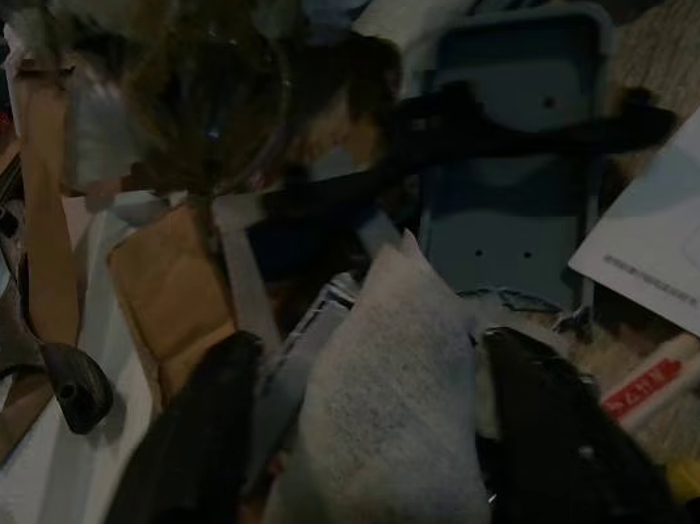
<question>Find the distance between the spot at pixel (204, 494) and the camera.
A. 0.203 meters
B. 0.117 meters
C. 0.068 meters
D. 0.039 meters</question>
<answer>C.</answer>
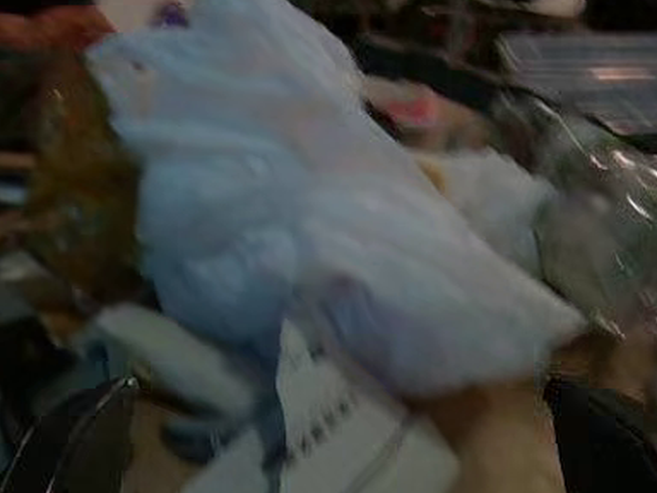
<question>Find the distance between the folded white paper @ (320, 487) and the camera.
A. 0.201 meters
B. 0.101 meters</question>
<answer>A.</answer>
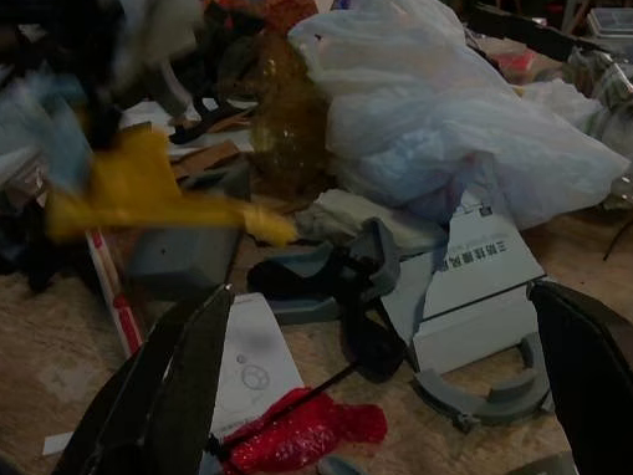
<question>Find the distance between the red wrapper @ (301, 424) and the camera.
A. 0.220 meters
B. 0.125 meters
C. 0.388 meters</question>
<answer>A.</answer>
